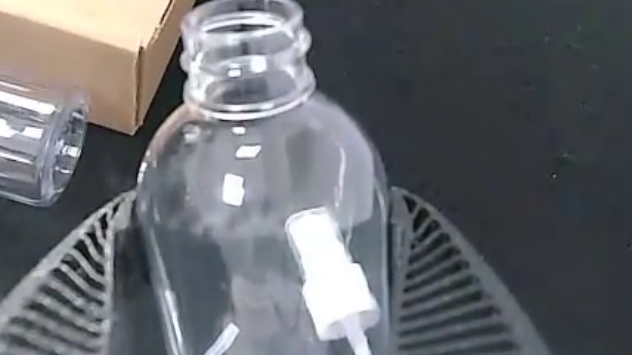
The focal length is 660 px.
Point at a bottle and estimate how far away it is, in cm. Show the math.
Location: (262, 204)
Endpoints: (139, 225), (386, 225)
Size in the image = 386 - 139 = 247 px
Actual size ≈ 4.2 cm
Depth = focal length · actual size / size in the image = 660 · 4.2 / 247 = 11.2 cm
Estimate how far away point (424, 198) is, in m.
0.248
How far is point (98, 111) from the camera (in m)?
0.239
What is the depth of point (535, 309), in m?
0.231
